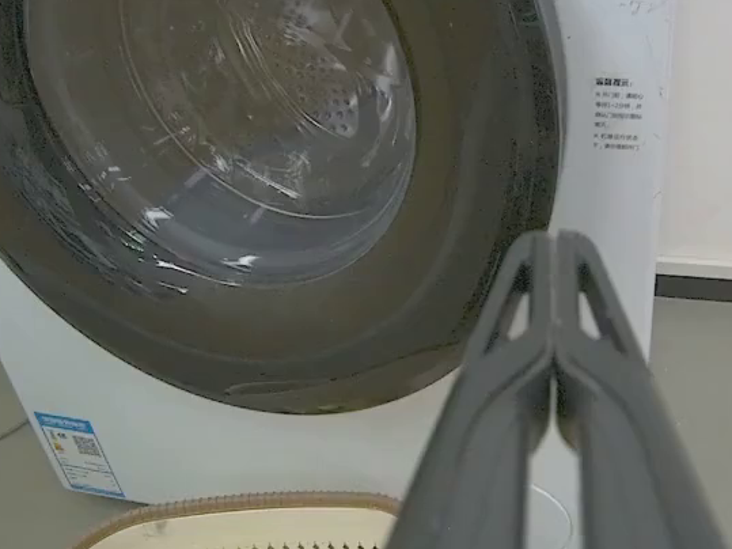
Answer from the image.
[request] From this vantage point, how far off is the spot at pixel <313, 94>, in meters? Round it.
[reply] 0.51 meters
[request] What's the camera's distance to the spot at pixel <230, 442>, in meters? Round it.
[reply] 0.67 meters
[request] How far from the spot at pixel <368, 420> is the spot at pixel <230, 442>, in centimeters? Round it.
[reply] 15 centimeters
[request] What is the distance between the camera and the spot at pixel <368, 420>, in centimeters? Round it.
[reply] 59 centimeters
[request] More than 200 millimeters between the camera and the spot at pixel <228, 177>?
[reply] Yes
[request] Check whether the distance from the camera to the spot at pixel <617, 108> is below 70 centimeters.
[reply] Yes
